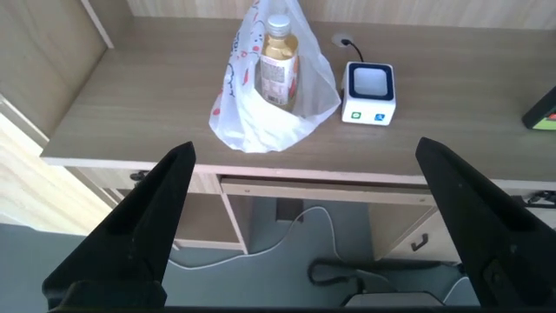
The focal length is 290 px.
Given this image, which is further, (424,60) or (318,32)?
(318,32)

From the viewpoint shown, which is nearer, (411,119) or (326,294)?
(411,119)

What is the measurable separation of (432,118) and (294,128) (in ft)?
1.018

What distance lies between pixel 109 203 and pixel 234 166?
505mm

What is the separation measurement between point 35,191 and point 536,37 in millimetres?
1399

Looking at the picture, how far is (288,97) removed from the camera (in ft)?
1.899

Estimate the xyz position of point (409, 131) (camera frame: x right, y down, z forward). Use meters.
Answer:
(0.266, -0.062, 0.567)

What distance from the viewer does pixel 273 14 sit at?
523 millimetres

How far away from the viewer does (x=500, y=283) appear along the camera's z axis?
0.258ft

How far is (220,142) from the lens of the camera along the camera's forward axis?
0.553 meters

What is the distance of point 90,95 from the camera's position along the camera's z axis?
0.625 metres

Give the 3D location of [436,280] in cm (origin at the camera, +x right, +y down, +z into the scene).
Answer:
(60.8, 43.9, 108.0)

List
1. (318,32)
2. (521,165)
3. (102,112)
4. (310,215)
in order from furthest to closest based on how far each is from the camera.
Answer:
(310,215) → (318,32) → (102,112) → (521,165)

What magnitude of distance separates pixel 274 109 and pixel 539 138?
1.739 feet

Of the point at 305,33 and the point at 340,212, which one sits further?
the point at 340,212

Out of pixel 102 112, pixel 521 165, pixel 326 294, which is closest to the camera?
pixel 521 165

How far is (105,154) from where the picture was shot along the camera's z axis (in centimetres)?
53.8

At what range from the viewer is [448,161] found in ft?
0.338

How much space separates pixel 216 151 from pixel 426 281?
3.220 ft

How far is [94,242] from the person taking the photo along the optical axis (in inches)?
3.01

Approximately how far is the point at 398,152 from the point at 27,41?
0.708 m

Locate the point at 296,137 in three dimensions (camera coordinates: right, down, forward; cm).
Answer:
(3.8, -4.3, 49.7)

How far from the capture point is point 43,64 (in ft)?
1.834
